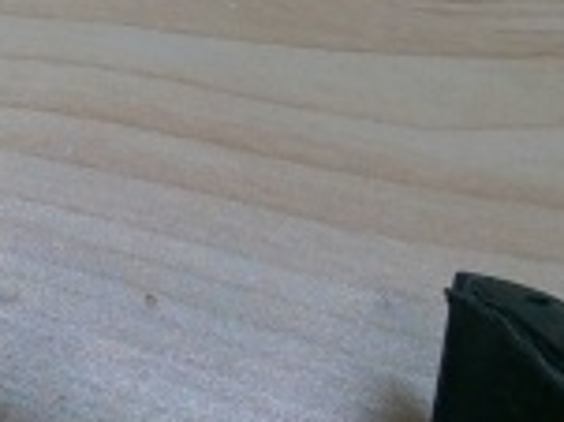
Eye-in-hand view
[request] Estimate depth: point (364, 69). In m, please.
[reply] about 0.147 m
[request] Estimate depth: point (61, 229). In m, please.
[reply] about 0.119 m
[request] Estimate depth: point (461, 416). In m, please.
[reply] about 0.092 m
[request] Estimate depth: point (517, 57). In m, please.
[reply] about 0.155 m
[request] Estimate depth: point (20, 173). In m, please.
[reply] about 0.124 m
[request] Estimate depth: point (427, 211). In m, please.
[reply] about 0.132 m
